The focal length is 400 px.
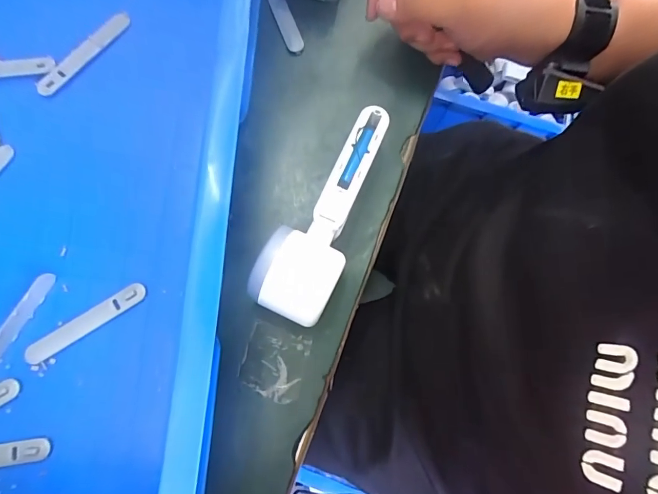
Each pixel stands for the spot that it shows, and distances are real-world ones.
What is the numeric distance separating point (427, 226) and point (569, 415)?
0.276m

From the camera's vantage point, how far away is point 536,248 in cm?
28.6

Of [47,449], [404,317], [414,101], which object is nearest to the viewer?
[47,449]

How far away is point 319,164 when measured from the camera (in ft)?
1.104

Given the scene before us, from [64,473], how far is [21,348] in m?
0.094

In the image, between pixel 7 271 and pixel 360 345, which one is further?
pixel 360 345

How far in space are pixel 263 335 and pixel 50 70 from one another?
0.909ft

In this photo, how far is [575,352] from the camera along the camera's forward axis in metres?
0.209

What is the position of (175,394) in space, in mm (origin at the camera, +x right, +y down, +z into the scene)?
(-113, 109, 294)

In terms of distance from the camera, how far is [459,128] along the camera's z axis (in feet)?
1.803

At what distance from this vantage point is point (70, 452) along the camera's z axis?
28.4cm

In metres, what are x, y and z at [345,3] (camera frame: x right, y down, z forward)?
(0.014, -0.212, 0.348)

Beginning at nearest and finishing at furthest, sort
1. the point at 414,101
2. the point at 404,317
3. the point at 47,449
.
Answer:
1. the point at 47,449
2. the point at 414,101
3. the point at 404,317

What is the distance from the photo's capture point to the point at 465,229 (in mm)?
377

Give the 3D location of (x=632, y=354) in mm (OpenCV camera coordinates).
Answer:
(142, 51, 187)

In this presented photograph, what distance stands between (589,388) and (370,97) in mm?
267

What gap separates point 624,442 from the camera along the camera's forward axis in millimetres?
174

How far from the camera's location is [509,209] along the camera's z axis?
335 mm

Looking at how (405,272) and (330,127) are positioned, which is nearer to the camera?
(330,127)

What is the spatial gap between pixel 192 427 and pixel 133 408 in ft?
0.159

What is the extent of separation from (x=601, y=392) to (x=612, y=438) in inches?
0.79

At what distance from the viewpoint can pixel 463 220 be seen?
394mm
